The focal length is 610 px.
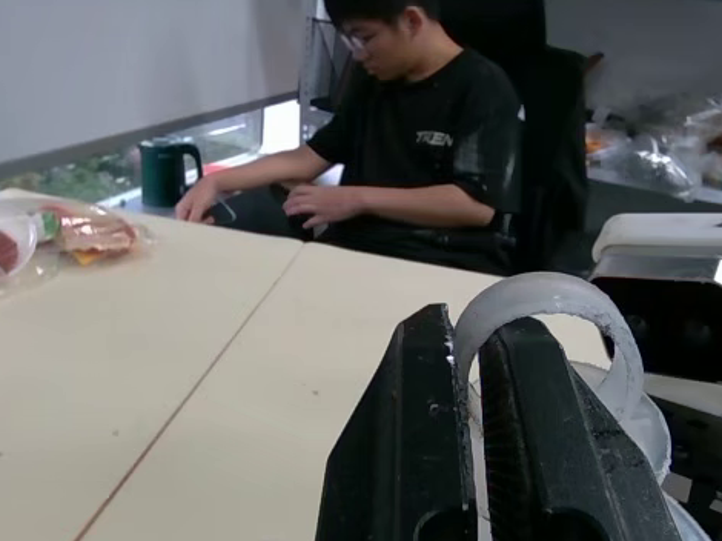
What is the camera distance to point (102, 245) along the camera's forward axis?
1.998 feet

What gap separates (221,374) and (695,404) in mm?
362

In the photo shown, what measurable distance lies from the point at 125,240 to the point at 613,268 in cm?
55.3

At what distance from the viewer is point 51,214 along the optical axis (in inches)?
24.73

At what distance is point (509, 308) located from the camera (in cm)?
8.7

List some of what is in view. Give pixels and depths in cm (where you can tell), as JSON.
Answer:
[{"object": "plunger", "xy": [546, 311]}, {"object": "person", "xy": [412, 139], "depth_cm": 107.4}]

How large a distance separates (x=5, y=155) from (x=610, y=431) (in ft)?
3.59

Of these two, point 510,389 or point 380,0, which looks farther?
point 380,0

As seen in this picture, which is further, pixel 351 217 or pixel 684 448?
pixel 351 217

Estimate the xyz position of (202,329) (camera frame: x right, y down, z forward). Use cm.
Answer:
(-13.5, 5.1, 52.9)

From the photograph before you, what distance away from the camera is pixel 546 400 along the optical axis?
0.07 meters

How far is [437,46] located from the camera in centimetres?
104.0

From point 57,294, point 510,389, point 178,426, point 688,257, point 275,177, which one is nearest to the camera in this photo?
point 510,389

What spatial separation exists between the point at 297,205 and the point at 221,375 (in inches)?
23.84

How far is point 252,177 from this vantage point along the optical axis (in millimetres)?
1181

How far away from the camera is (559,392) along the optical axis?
0.228 feet

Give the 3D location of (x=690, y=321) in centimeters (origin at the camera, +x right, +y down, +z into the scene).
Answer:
(9.2, 1.4, 16.2)

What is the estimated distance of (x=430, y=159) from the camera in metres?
1.07
